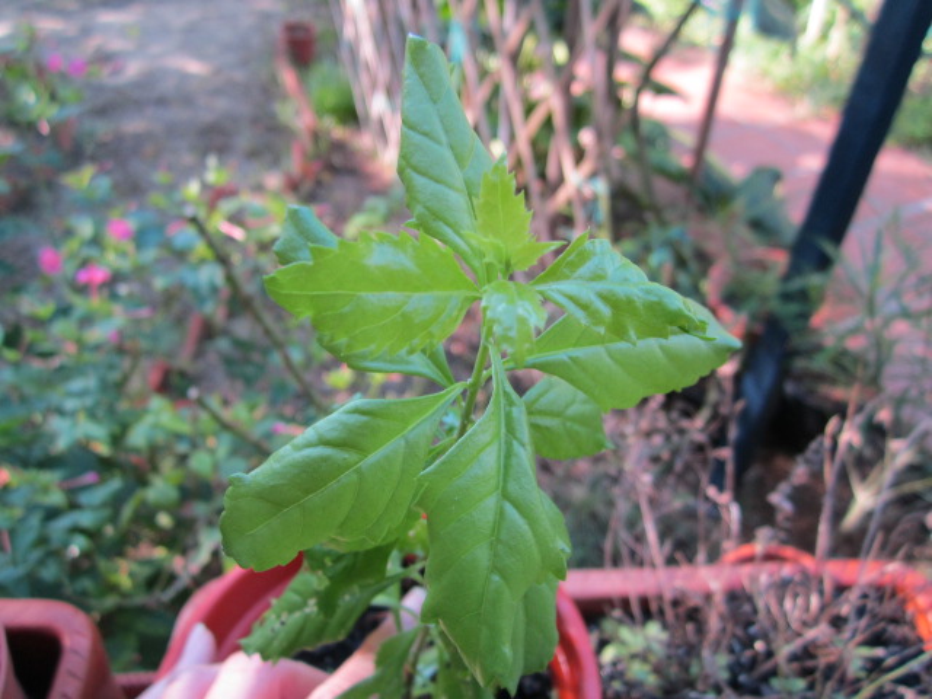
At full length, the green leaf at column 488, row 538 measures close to 9.3cm.
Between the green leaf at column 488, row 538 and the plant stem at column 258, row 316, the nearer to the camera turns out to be the green leaf.
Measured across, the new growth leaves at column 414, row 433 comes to 12.6cm.
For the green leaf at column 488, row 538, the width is 3.9cm.
